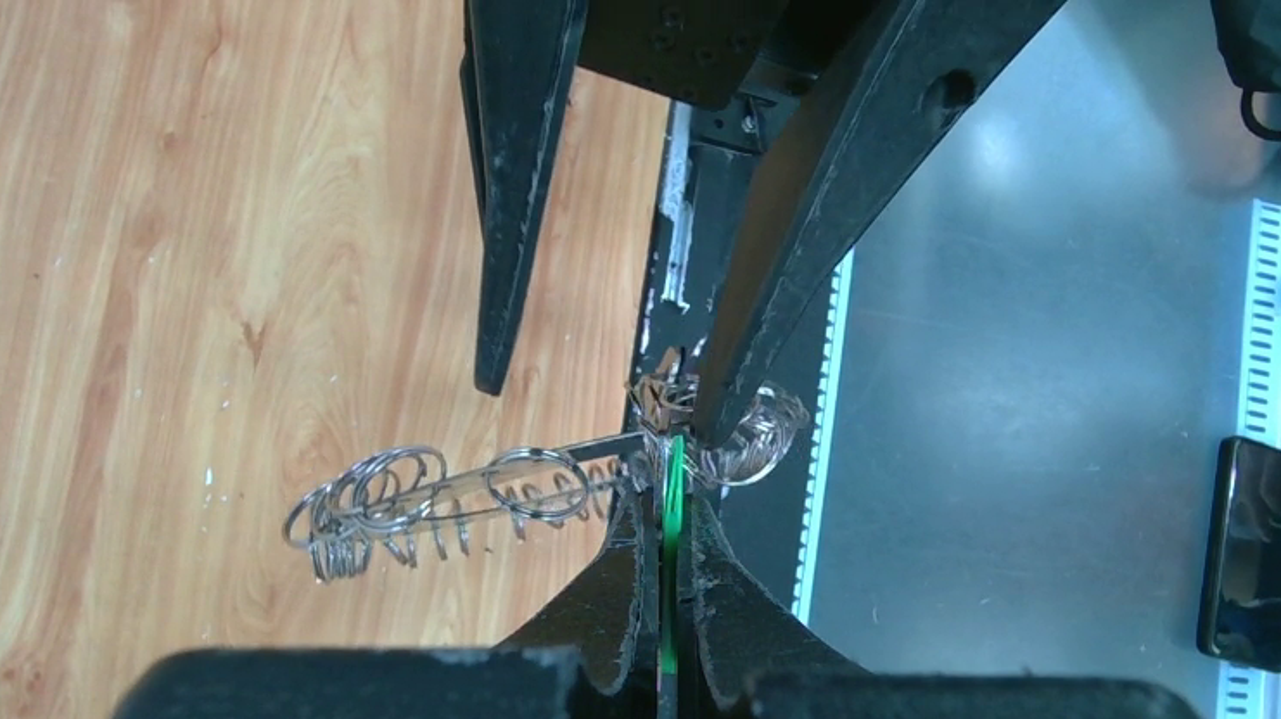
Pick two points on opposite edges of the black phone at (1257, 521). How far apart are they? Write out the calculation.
Real size ≈ 16.4 cm
Edges: (1241, 664), (1266, 444)
Apparent size = √((1266 - 1241)² + (664 - 444)²) = 221 px
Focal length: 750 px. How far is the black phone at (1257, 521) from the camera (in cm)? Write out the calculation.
Depth = focal length × real size / apparent size = 750 × 16.4 / 221 = 55.7 cm
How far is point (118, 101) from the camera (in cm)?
38.0
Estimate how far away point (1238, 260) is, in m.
0.574
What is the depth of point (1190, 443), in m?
0.550
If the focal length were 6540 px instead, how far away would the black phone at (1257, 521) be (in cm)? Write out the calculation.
Depth = focal length × real size / apparent size = 6540 × 16.4 / 221 = 485.3 cm
